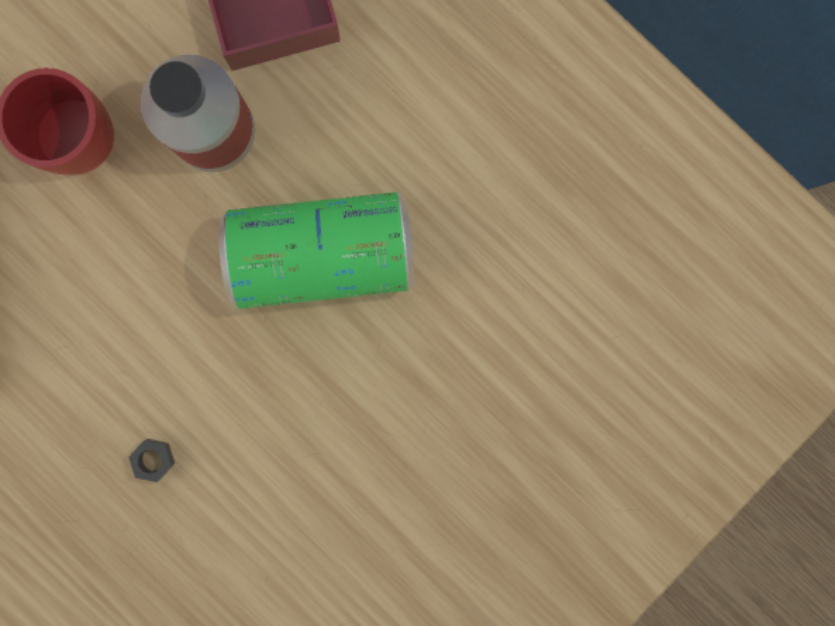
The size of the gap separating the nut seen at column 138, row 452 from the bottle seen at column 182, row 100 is 19cm.
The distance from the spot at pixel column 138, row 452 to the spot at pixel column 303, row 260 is 18cm.
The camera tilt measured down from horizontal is 88°.
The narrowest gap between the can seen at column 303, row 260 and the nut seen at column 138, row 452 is 11cm.
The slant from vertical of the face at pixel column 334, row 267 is 63°.
